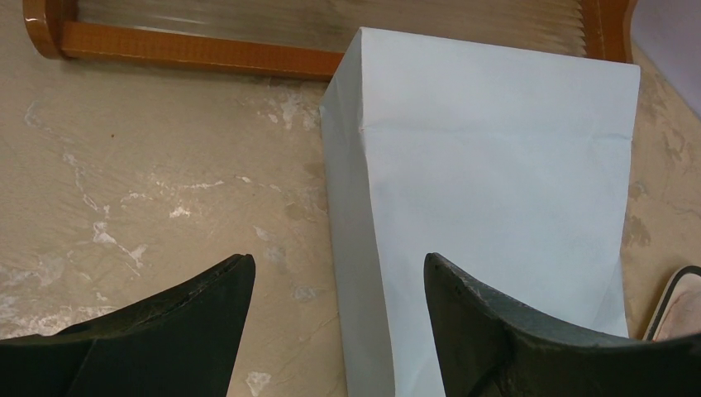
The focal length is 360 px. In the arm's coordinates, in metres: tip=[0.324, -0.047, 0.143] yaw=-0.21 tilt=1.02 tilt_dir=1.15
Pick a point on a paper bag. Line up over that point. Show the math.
Paper bag: at (478, 131)
Spot straight below the gripper: (289, 257)
Offset right in the image: about 0.084 m
Offset up in the image: about 0.069 m
Image right, in the arm's axes = (cos(yaw), sin(yaw)) = (cos(-0.21), sin(-0.21)) = (0.978, -0.208)
Image up, in the arm's axes = (-sin(yaw), cos(yaw)) = (0.208, 0.978)
Move = offset right * image right + offset up * image up = 0.084 * (0.978, -0.208) + 0.069 * (0.208, 0.978) = (0.097, 0.050) m
Target = tip + move = (0.324, -0.047) + (0.097, 0.050) = (0.421, 0.003) m
Length of the move = sqrt(0.097^2 + 0.050^2) = 0.109 m
Lined up before the move (within 0.02 m)? 0.109 >= 0.02, so no
